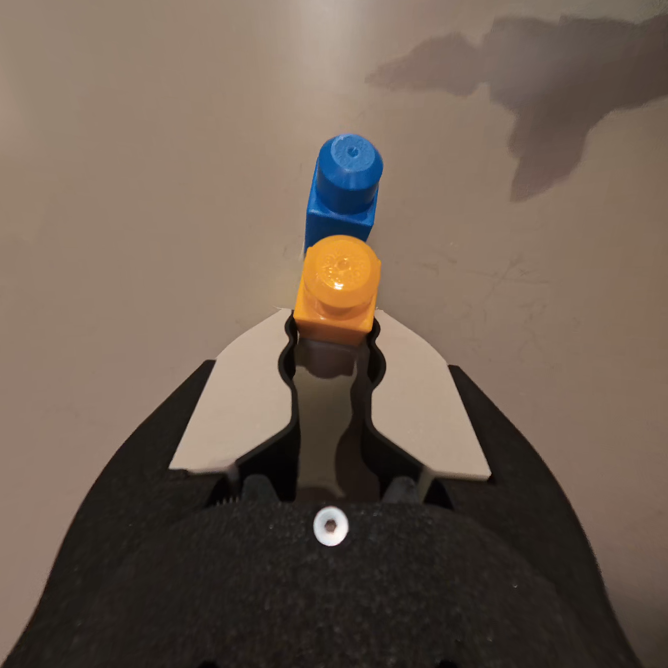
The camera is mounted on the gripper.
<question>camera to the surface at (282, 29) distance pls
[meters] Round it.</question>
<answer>around 0.20 m</answer>
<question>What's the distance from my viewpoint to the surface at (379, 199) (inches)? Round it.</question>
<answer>around 7 in</answer>
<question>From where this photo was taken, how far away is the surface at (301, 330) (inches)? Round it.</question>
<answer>around 5 in</answer>
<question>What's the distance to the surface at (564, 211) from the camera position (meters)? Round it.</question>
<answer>around 0.19 m</answer>
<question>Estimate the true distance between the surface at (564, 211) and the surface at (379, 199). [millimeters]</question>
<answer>around 131 mm</answer>
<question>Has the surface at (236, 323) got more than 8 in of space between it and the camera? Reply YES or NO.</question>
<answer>NO</answer>
